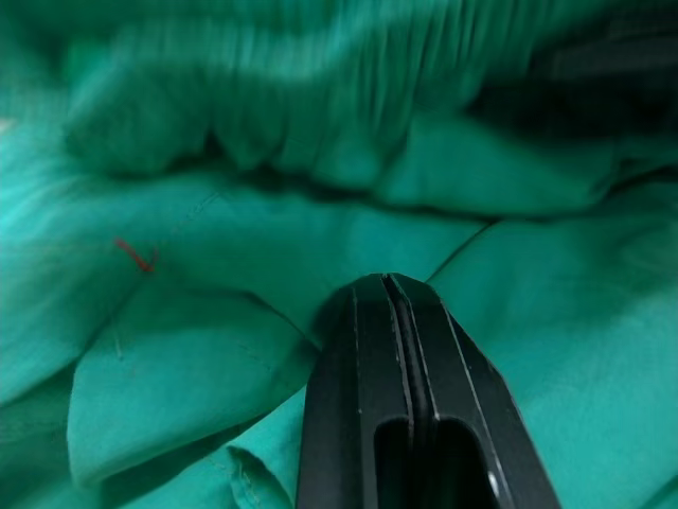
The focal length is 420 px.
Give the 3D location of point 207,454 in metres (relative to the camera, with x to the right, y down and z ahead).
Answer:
(-0.026, 0.040, 0.081)

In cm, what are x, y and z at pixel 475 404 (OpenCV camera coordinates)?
(1.9, 2.2, 5.9)

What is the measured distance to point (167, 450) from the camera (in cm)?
7.6

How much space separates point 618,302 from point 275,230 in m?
0.079

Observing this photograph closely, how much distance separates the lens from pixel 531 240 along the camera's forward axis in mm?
103

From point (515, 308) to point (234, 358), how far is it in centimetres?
6.3

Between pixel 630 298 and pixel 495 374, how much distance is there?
5.2cm

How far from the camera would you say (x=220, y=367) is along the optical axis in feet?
0.274

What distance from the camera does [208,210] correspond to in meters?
0.084

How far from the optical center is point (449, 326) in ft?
0.233

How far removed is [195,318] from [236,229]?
0.020 metres

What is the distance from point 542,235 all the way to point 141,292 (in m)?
0.094

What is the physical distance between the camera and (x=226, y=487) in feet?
0.252

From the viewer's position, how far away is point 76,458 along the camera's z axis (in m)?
0.072

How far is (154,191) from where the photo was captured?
0.268ft

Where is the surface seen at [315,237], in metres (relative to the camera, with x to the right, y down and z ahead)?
(-0.005, -0.003, 0.091)

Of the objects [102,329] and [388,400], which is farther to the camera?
[102,329]

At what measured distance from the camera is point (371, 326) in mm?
70

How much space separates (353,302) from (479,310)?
3.5 cm
